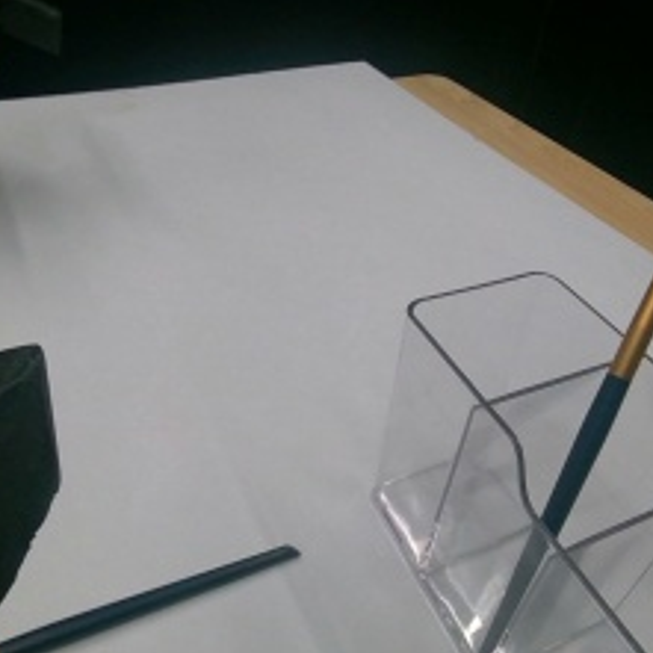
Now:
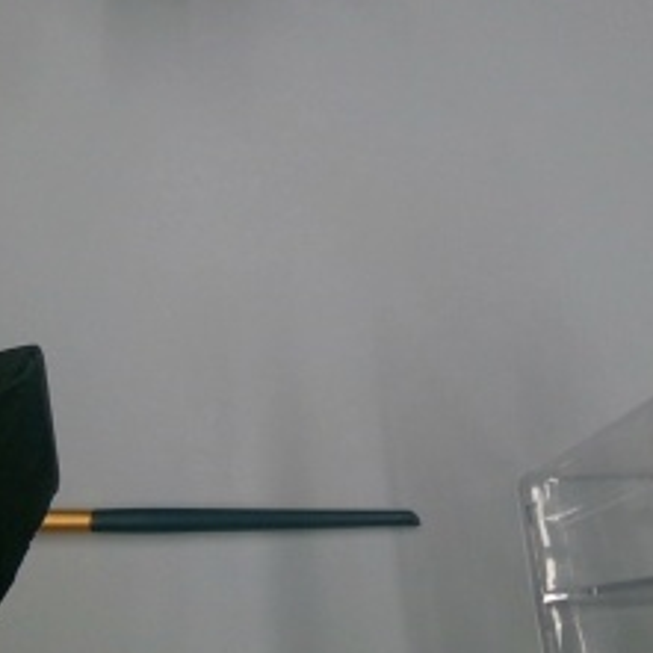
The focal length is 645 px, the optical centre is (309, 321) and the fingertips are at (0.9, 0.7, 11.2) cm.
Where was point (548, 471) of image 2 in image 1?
[383, 472]
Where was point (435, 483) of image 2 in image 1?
[303, 519]
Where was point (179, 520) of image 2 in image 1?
[80, 625]
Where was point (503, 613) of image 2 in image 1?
[392, 597]
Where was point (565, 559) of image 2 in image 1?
[425, 538]
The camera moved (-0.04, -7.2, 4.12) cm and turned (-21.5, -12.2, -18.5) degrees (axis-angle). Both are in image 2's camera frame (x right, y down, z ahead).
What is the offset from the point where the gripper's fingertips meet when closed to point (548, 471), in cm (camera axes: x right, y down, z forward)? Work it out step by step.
Match in image 1: (383, 472)
Lens distortion: small
With the camera's turn undone = (383, 472) rotated by (21.5, 12.2, 18.5) degrees = (509, 270)
Parallax in y = 270 - 471 = -201 px
Pixels from centre = 270 - 321 = -51 px
Depth = (focal length · move down - pixels from centre · move ahead) / parallax = (645 · (-7.2) - (-51) · 4.12) / (-201) = (-4644 - (-210.12)) / (-201) = -4433.88 / (-201) = 22.1 cm
Right of the camera = (x - centre x) · depth / focal length = (548 - 309) · 22.1 / 645 = 8.2 cm
Down from the camera = (y - centre y) · depth / focal length = (471 - 321) · 22.1 / 645 = 5.1 cm
From the fingertips = (right, down, depth) - fingertips = (8.2, 5.1, 22.1) - (0.9, 0.7, 11.2) = (7.3, 4.4, 10.9) cm
Between the fingers? no
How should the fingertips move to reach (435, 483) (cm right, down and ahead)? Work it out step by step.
Match in image 1: (303, 519)
Lens distortion: small
With the camera's turn undone = (303, 519) rotated by (21.5, 12.2, 18.5) degrees = (416, 285)
Parallax in y = 285 - 483 = -198 px
Pixels from centre = 285 - 321 = -36 px
Depth = (focal length · move down - pixels from centre · move ahead) / parallax = (645 · (-7.2) - (-36) · 4.12) / (-198) = (-4644 - (-148.32)) / (-198) = -4495.68 / (-198) = 22.7 cm
Right of the camera = (x - centre x) · depth / focal length = (435 - 309) · 22.7 / 645 = 4.4 cm
Down from the camera = (y - centre y) · depth / focal length = (483 - 321) · 22.7 / 645 = 5.7 cm
From the fingertips = (right, down, depth) - fingertips = (4.4, 5.7, 22.7) - (0.9, 0.7, 11.2) = (3.5, 5.0, 11.5) cm
Between the fingers? no
